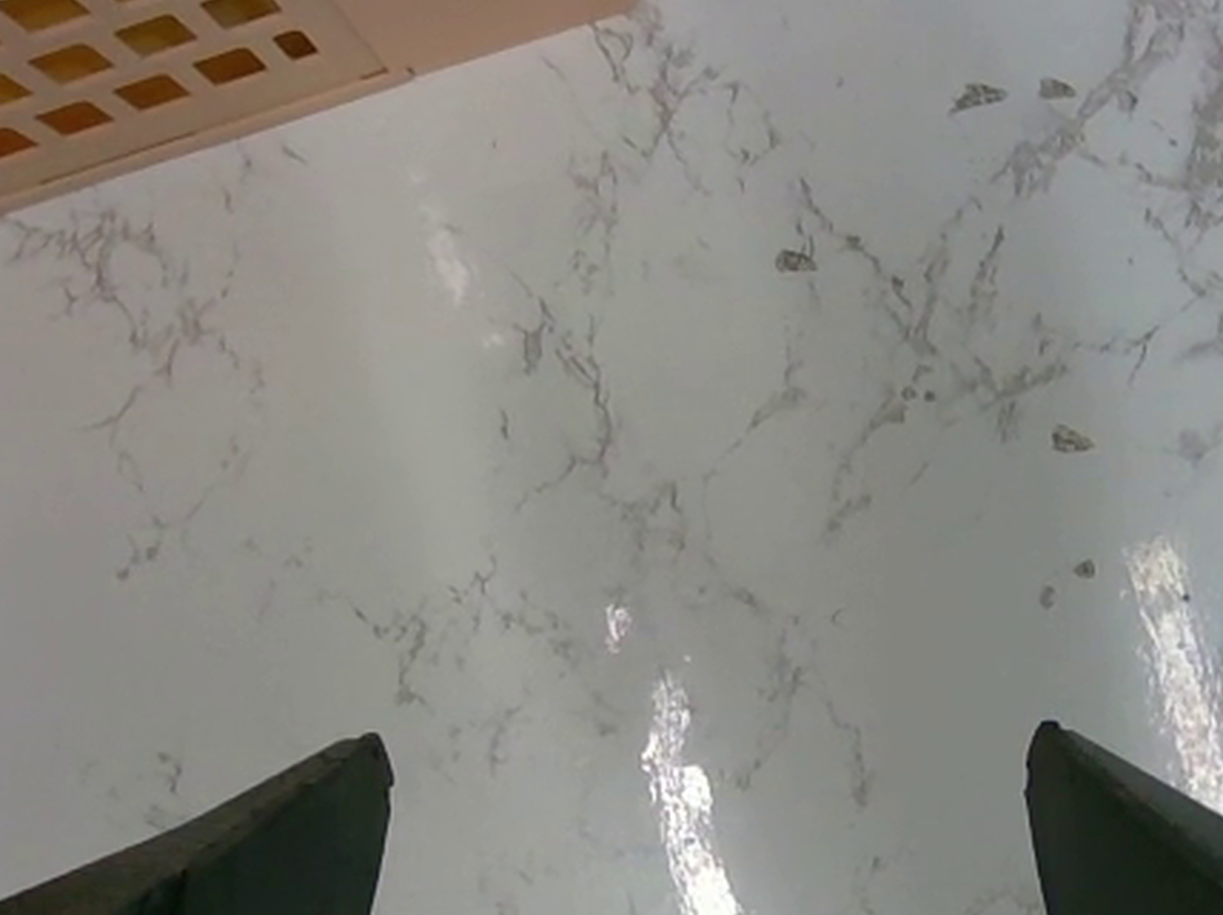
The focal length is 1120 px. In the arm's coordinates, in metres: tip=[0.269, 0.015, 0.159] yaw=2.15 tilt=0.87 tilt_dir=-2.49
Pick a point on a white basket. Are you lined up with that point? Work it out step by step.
White basket: at (24, 66)
Spot straight below the gripper: (756, 683)
Offset right in the image ≈ -0.159 m
Offset up in the image ≈ 0.141 m
Image right, in the arm's axes = (cos(yaw), sin(yaw)) = (cos(2.15), sin(2.15)) = (-0.547, 0.837)
Image up, in the arm's axes = (-sin(yaw), cos(yaw)) = (-0.837, -0.547)
Move = offset right × image right + offset up × image up = -0.159 × (-0.547, 0.837) + 0.141 × (-0.837, -0.547) = (-0.031, -0.210) m
Target = tip + move = (0.269, 0.015) + (-0.031, -0.210) = (0.238, -0.195) m
Length of the move = √((-0.031)² + (-0.210)²) = 0.212 m
Lined up (within 0.02 m)? 0.212 ≥ 0.02, so no
